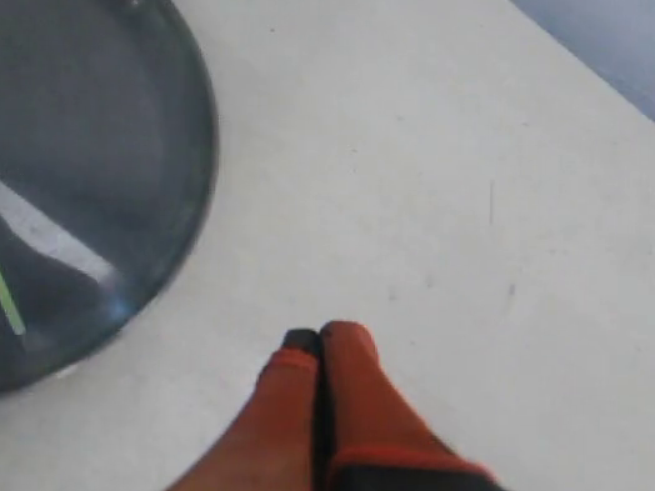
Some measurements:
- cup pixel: Can't see any cup
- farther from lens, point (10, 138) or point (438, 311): Point (438, 311)
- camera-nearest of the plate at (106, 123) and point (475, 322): The plate at (106, 123)
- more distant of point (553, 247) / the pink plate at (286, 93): Can't see any pink plate
